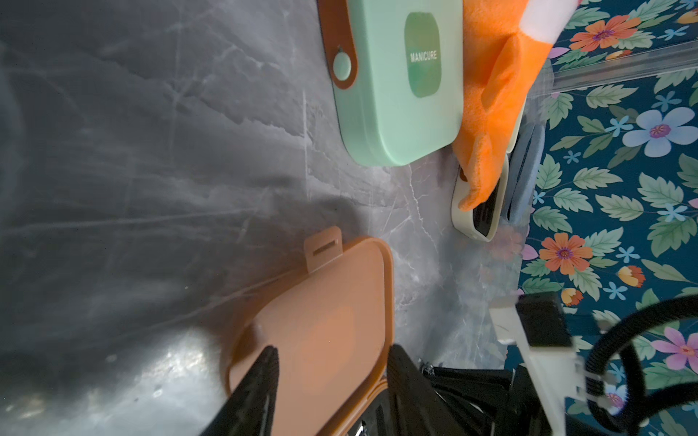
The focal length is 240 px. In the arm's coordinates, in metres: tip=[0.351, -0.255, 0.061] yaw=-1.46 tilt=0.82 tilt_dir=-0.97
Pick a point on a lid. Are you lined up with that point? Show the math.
Lid: at (325, 323)
Where the gripper would land if lowered straight down: (288, 321)
Error right in the image ≈ 0.023 m
Error up in the image ≈ -0.010 m
Image right, in the arm's axes = (cos(yaw), sin(yaw)) = (cos(-1.46), sin(-1.46)) = (0.111, -0.994)
Image up, in the arm's axes = (-sin(yaw), cos(yaw)) = (0.994, 0.111)
Move = error right · image right + error up · image up = 0.023 · (0.111, -0.994) + (-0.010) · (0.994, 0.111) = (-0.007, -0.024) m
Goal = tip + move = (0.351, -0.255) + (-0.007, -0.024) = (0.344, -0.279) m
Length of the move = √((-0.007)² + (-0.024)²) = 0.025 m
Lined up (within 0.02 m)? 0.025 ≥ 0.02, so no
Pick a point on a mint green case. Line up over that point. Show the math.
Mint green case: at (401, 106)
Where the gripper would land if lowered straight down: (288, 321)
Error right in the image ≈ 0.062 m
Error up in the image ≈ 0.103 m
Image right, in the arm's axes = (cos(yaw), sin(yaw)) = (cos(-1.46), sin(-1.46)) = (0.111, -0.994)
Image up, in the arm's axes = (-sin(yaw), cos(yaw)) = (0.994, 0.111)
Move = error right · image right + error up · image up = 0.062 · (0.111, -0.994) + 0.103 · (0.994, 0.111) = (0.109, -0.050) m
Goal = tip + move = (0.351, -0.255) + (0.109, -0.050) = (0.460, -0.305) m
Length of the move = √(0.109² + (-0.050)²) = 0.120 m
Lined up already (within 0.02 m)? 0.120 ≥ 0.02, so no
